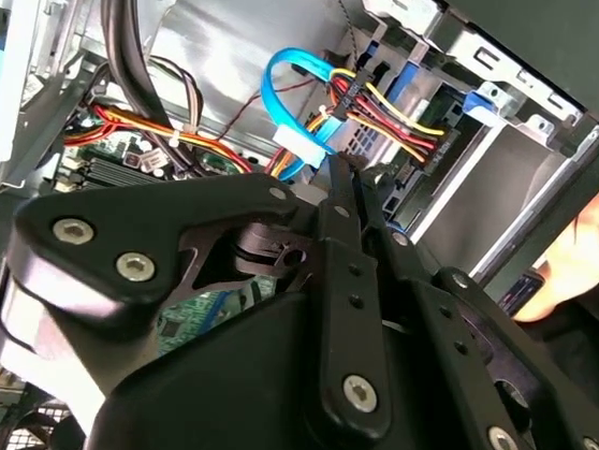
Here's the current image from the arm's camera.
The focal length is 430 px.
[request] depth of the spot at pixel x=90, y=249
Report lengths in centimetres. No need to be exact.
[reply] about 7 centimetres
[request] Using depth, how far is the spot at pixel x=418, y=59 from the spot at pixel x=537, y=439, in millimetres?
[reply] about 182 millimetres
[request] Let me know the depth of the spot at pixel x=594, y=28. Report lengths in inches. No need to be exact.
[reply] about 6 inches
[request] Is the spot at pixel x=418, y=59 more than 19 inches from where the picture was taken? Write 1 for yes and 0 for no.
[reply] 0
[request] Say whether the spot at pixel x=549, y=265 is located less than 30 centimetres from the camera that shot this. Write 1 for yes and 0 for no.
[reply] 0
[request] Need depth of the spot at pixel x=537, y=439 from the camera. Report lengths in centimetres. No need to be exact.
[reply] about 9 centimetres
